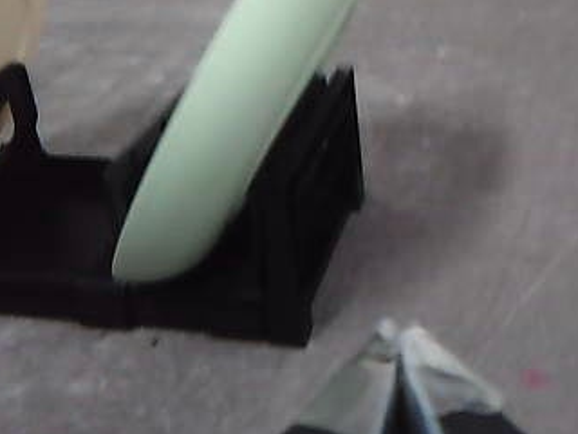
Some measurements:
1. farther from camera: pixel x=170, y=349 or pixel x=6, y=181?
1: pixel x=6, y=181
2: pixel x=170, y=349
1: pixel x=6, y=181
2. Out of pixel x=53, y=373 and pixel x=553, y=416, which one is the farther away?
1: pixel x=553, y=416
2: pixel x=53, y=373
2: pixel x=53, y=373
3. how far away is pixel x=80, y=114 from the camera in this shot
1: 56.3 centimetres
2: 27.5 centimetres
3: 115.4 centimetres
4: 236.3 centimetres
1: 56.3 centimetres
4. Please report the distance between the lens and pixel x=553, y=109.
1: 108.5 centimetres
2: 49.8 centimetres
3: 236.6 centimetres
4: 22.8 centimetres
2: 49.8 centimetres
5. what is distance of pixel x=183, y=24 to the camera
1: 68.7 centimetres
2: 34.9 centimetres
1: 68.7 centimetres
